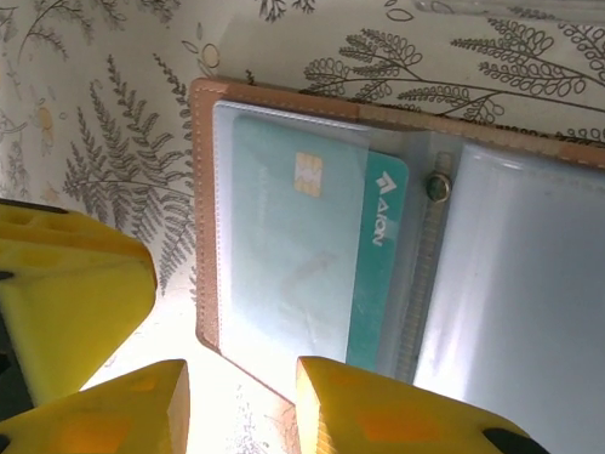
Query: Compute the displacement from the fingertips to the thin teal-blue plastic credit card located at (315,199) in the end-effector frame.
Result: Right by 19 millimeters, then up by 20 millimeters, then forward by 42 millimeters.
